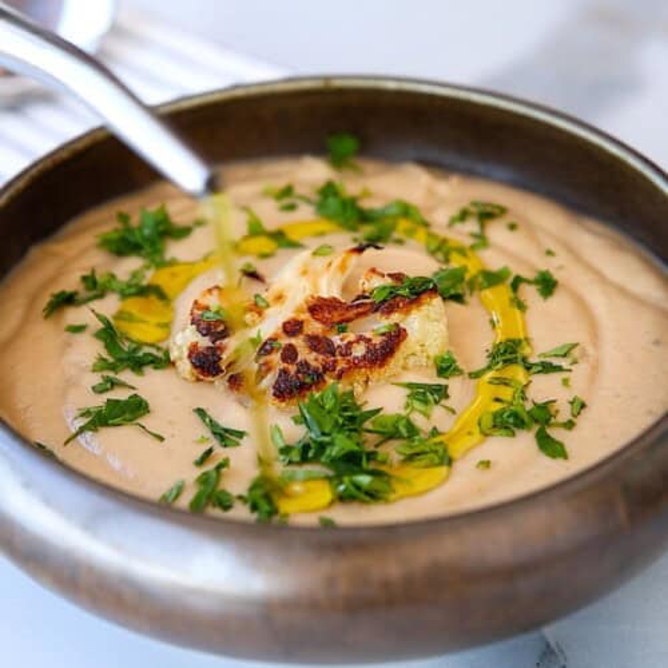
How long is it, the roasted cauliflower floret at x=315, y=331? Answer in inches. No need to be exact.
It measures roughly 2 inches.
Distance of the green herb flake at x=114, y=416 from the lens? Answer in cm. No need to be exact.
That's 35 centimeters.
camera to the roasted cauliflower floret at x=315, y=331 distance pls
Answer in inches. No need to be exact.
The roasted cauliflower floret at x=315, y=331 sits about 14 inches away.
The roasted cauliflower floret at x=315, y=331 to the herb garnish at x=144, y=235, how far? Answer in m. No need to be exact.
That's roughly 0.07 meters.
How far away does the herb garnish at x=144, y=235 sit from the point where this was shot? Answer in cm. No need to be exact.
That's 41 centimeters.
